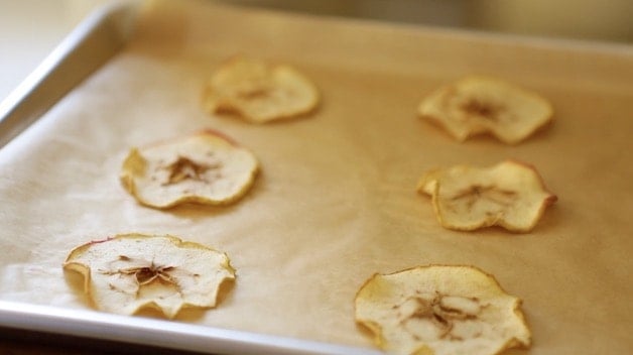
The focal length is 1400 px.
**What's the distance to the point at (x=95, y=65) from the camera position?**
66.1 cm

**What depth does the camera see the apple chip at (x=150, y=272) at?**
51.8 cm

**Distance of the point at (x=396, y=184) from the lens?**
58.6 cm

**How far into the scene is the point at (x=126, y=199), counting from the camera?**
56.7 cm

